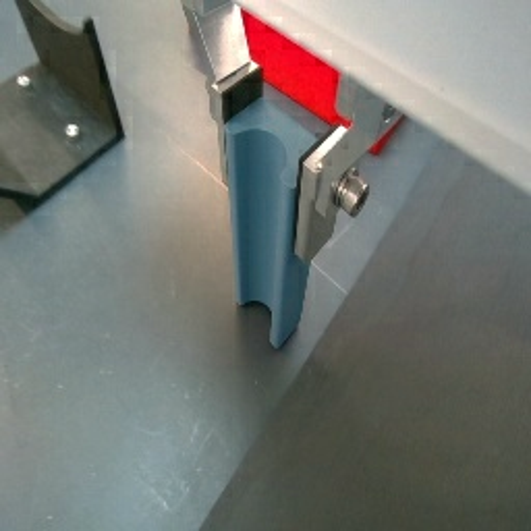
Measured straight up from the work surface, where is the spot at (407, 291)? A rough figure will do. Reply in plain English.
Its height is 0.04 meters.

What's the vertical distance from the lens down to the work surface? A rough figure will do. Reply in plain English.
The camera is at 0.19 meters.

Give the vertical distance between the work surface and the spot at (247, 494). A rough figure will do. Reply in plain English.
Its height is 0.02 meters.

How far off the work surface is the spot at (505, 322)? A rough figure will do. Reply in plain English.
Its height is 0.08 meters.

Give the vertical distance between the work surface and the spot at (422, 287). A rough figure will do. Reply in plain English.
It's 0.05 meters up.

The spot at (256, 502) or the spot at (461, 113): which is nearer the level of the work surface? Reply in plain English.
The spot at (256, 502) is lower.

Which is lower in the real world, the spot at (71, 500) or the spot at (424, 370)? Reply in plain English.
The spot at (71, 500) is lower.

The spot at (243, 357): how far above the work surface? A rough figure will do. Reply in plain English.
It's 0.00 meters up.

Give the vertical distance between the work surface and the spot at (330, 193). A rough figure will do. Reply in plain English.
Its height is 0.11 meters.

